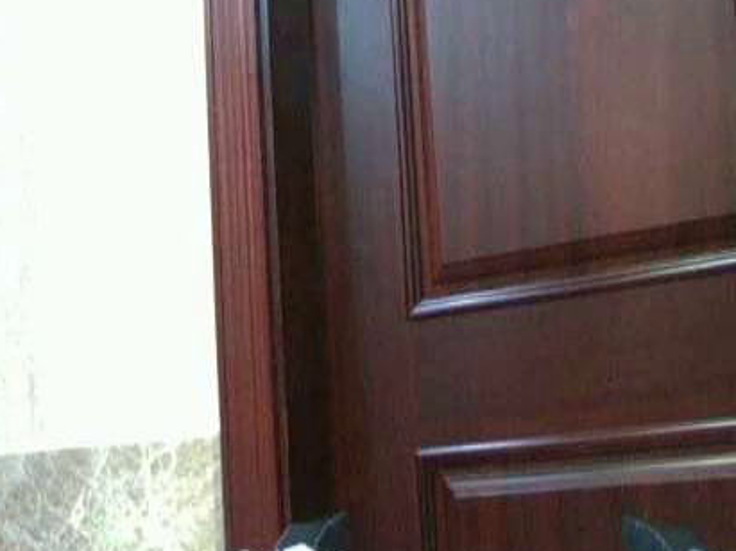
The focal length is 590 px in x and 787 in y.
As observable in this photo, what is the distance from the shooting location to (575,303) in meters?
0.632

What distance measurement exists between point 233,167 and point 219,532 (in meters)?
0.305

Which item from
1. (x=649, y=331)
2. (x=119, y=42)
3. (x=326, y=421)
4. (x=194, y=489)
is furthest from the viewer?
(x=119, y=42)

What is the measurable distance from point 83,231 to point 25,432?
201mm

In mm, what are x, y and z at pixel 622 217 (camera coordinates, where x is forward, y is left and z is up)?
(621, -285, 50)

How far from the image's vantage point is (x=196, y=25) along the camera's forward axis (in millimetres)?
757

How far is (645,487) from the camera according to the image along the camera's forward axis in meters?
0.581

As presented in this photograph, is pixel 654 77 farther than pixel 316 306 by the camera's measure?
No

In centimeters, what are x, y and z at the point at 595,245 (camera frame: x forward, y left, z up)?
(62.9, -25.7, 2.6)

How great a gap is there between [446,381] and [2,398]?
1.869 feet

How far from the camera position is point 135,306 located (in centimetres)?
74.3

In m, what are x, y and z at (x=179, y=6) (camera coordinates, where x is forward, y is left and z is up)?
(0.770, 0.223, 0.243)

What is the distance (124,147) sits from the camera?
780 millimetres

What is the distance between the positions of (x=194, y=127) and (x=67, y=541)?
39.7 cm

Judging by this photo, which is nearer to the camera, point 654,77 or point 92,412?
point 654,77

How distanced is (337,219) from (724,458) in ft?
1.643

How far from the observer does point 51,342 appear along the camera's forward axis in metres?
0.789

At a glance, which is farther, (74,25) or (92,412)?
(74,25)

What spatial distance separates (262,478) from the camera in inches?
25.12

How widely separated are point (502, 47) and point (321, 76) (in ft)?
0.789

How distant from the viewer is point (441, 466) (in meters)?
0.676

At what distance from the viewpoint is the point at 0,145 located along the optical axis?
862 millimetres

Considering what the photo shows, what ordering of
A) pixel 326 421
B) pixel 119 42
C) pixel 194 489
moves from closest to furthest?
pixel 194 489, pixel 326 421, pixel 119 42
